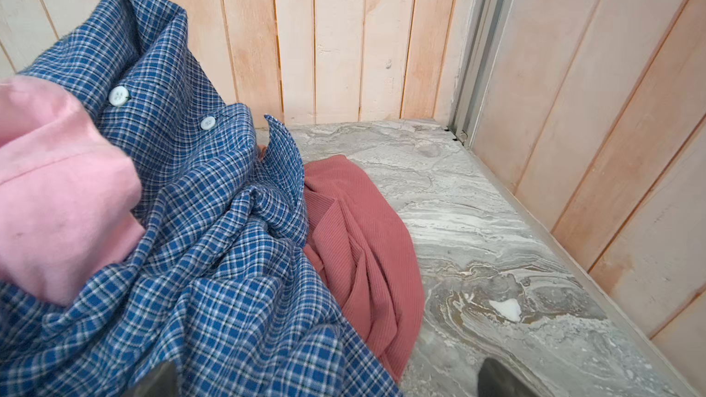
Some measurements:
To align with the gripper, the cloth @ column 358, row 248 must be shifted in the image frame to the left.
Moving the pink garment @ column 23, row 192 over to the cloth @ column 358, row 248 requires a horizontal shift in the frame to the right.
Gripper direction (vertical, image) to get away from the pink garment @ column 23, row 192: down.
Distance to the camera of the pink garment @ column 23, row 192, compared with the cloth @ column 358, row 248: closer.
